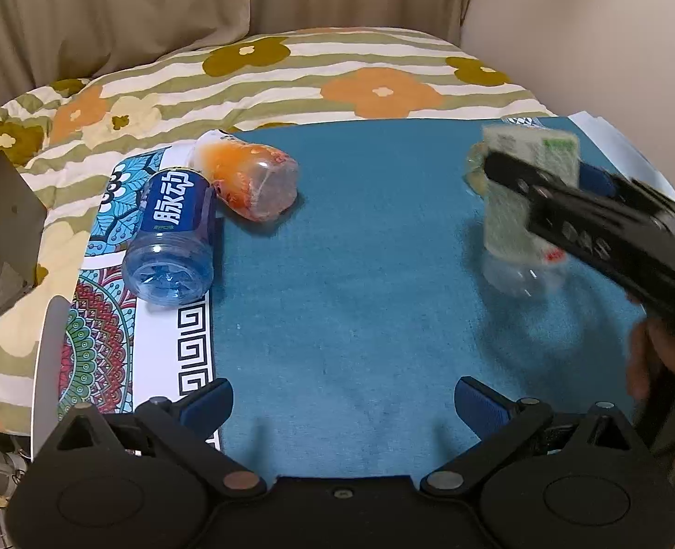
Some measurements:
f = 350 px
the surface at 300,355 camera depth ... 219 mm.
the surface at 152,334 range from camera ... 222 mm.
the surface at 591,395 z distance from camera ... 200 mm.
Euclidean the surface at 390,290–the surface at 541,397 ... 137 mm.
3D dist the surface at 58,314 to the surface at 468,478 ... 278 mm.
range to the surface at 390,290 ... 247 mm.
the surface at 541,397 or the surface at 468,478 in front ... The surface at 468,478.
